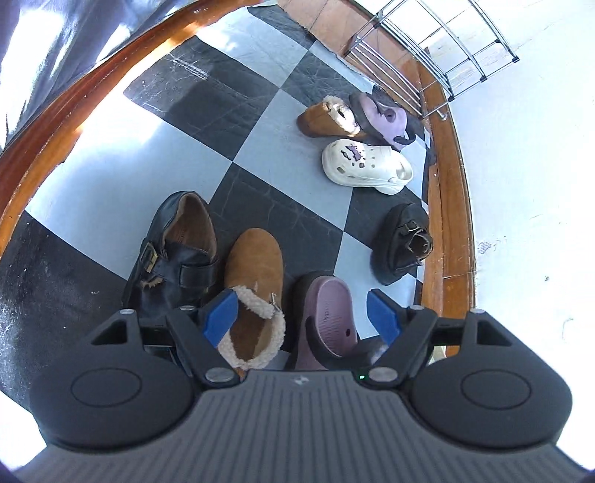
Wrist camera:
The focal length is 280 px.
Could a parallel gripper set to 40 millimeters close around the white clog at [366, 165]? no
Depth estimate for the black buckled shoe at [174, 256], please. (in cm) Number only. 31
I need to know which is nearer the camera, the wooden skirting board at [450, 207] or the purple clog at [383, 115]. purple clog
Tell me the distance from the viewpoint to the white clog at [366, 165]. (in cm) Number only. 59
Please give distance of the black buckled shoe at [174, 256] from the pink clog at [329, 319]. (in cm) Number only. 27
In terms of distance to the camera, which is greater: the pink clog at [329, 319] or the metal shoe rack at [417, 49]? metal shoe rack
